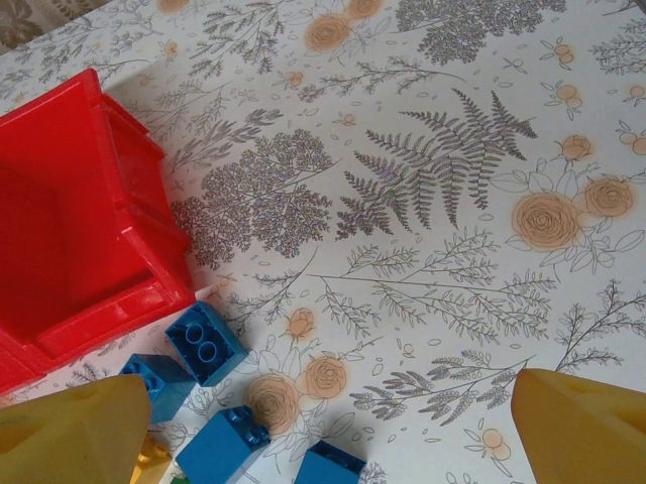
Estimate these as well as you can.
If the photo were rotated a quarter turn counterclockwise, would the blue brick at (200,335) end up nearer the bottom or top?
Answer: bottom
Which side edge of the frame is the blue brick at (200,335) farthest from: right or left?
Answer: right
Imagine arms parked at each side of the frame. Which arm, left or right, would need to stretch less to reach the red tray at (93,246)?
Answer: left
